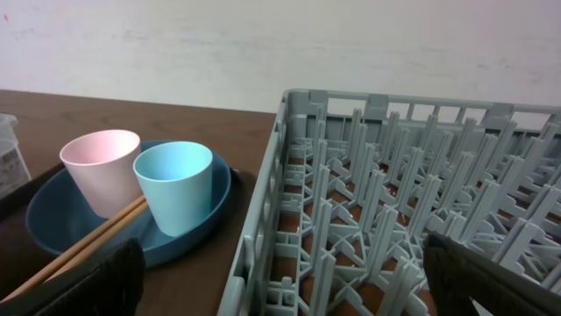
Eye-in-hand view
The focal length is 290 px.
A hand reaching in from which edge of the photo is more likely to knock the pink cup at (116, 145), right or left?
left
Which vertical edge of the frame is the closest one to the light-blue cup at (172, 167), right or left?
left
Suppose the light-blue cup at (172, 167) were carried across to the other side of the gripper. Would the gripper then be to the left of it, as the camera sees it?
yes
